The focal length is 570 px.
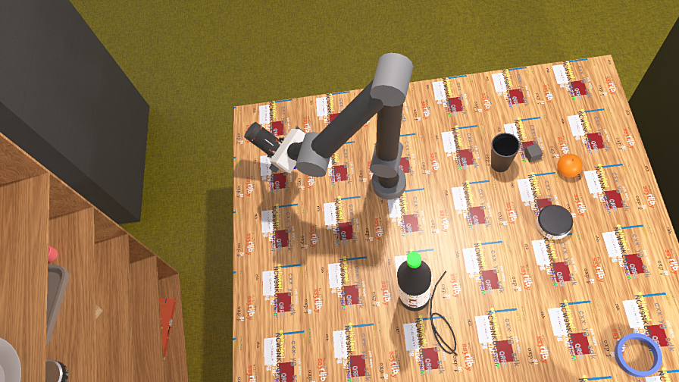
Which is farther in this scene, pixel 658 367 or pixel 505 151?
pixel 505 151

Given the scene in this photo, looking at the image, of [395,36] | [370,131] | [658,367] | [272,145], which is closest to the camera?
[658,367]

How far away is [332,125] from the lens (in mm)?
1204

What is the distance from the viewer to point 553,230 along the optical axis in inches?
55.95

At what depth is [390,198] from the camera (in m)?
1.536

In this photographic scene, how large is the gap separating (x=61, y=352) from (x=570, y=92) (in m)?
1.539

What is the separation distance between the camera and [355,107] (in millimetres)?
1155

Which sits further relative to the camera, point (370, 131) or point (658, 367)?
point (370, 131)

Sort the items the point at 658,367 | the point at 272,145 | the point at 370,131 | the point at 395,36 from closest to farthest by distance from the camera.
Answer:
the point at 658,367
the point at 272,145
the point at 370,131
the point at 395,36

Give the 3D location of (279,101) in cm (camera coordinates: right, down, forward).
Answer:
(-18.4, -27.1, 173.2)

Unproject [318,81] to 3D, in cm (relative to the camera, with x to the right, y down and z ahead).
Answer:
(-9.2, -48.1, 249.7)

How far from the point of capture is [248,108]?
1.735 m

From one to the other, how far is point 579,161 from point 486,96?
329 millimetres

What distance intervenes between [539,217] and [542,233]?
4.4 cm

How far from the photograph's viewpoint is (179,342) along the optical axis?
207.1cm

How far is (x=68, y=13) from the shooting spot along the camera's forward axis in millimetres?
1945

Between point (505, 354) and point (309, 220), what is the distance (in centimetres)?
60.3

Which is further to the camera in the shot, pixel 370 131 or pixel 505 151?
pixel 370 131

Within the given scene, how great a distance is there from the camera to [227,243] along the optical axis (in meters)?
2.221

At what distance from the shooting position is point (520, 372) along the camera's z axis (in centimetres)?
132.3

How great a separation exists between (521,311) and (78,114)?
153.9 cm

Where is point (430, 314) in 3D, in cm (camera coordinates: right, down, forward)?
(22.3, 30.5, 140.1)

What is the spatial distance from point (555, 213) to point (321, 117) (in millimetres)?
706
